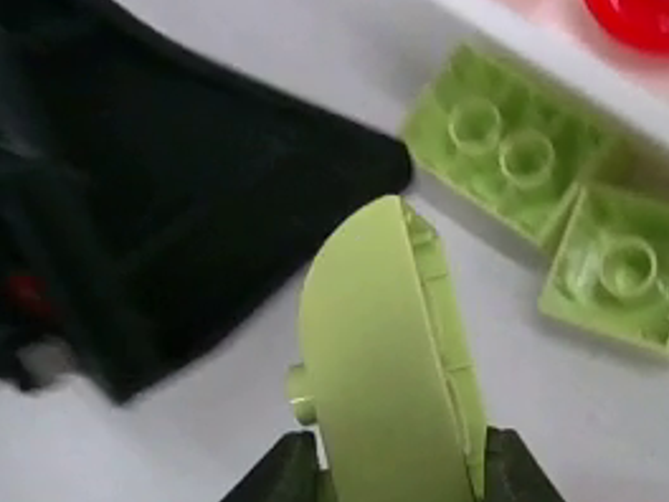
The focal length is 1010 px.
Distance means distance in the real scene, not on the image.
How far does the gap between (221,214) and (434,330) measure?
0.071 meters

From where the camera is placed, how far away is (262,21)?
30.6cm

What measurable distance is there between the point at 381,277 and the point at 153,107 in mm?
68

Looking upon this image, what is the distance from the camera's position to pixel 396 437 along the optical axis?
0.135 metres

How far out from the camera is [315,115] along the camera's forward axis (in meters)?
0.206

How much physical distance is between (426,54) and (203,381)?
0.110 metres

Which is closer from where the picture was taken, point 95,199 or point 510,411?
point 95,199

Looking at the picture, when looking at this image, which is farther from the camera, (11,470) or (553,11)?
(11,470)

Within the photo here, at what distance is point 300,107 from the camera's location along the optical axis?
204mm

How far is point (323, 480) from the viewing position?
0.445 ft

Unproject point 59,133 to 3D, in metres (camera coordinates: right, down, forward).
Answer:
(-0.046, -0.019, 0.175)

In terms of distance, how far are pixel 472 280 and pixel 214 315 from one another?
83 millimetres

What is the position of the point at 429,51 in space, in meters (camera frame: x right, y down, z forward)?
(0.027, -0.054, 0.279)

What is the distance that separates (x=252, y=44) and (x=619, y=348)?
14.3 centimetres

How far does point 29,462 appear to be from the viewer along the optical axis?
302 mm

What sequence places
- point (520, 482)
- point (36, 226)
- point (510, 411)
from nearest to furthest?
point (520, 482) < point (36, 226) < point (510, 411)

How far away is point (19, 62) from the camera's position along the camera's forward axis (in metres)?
0.163

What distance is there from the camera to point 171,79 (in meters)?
0.186

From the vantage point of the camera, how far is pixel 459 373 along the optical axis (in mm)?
140

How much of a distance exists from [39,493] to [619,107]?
203 millimetres

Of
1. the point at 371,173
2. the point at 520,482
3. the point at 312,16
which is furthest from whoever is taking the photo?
the point at 312,16

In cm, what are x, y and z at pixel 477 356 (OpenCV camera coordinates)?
(3.6, 2.7, 25.0)
